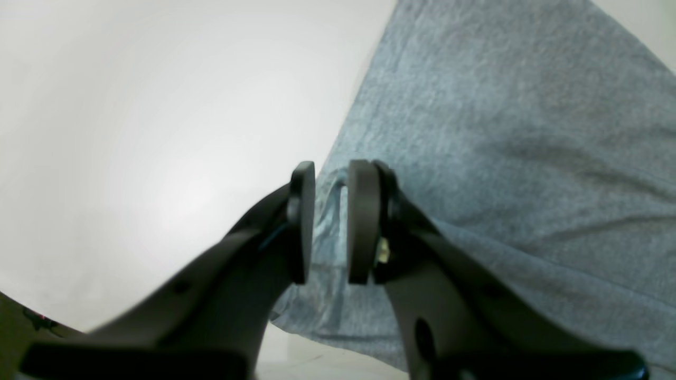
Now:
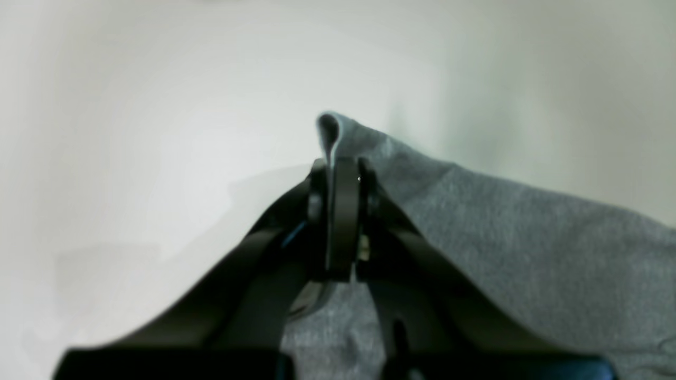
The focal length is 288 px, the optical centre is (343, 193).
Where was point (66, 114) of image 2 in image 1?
out of view
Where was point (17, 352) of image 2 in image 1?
[248, 43]
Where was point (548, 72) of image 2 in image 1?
out of view
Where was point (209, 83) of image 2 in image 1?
out of view
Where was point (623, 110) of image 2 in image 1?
out of view
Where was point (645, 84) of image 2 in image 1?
out of view
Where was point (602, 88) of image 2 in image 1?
out of view
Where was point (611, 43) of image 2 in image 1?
out of view
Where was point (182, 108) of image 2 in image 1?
out of view
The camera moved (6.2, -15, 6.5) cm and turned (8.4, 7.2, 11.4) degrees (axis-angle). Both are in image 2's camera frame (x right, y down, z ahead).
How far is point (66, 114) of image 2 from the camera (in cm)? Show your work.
In image 1: out of view, so can't triangulate
Depth by eye ≈ 17.3 cm
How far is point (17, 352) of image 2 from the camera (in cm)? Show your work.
In image 1: (248, 43)
Lens distortion: too large to triangulate
Depth by eye ≈ 15.1 cm
